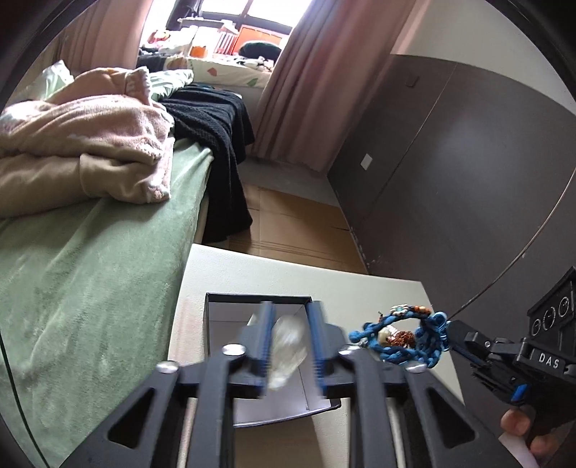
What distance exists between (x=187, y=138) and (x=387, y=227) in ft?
3.04

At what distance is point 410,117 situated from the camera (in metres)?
0.87

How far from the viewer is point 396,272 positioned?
903mm

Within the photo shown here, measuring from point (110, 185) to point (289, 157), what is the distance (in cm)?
141.4

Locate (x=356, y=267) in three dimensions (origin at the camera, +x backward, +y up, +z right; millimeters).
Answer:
(-1085, -88, 339)

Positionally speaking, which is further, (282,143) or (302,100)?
(282,143)

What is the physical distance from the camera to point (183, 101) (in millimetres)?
691

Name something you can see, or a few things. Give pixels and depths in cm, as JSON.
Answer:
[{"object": "white tabletop", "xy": [360, 288], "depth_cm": 33.9}, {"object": "shallow black-rimmed open box", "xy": [223, 317], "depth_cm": 21.4}]

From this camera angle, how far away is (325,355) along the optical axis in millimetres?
79

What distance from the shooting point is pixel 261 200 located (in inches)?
46.99

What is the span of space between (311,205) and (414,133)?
74.4cm

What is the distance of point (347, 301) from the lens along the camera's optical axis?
0.31 metres

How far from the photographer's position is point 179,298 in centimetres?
22.1

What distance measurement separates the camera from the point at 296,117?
50.99 inches

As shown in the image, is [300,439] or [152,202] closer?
[300,439]

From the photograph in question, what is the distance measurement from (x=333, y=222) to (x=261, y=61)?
121.9cm

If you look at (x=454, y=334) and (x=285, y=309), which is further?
(x=285, y=309)

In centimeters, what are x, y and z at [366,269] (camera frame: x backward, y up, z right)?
(-110.4, -9.8, 39.7)
